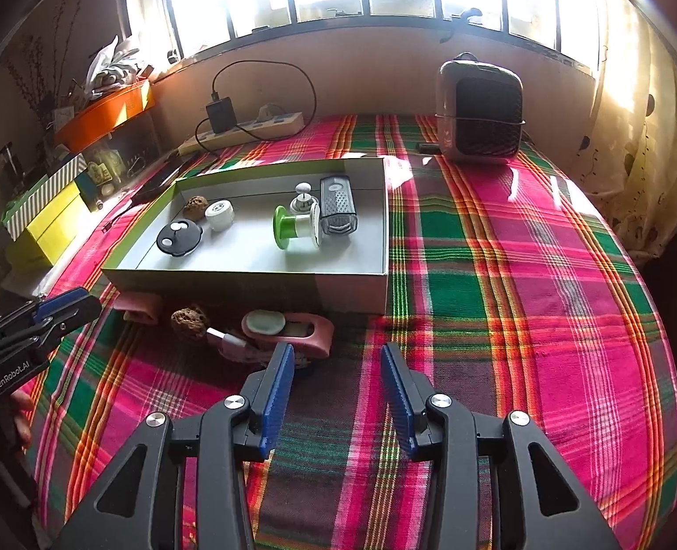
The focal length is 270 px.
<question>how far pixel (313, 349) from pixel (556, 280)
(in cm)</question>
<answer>18.8 cm.</answer>
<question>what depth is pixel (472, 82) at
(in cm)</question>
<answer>21.4 cm.</answer>
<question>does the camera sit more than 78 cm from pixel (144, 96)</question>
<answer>No.</answer>
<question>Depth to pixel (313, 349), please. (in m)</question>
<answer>0.133 m.</answer>
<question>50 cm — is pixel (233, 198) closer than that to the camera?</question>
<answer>Yes.</answer>
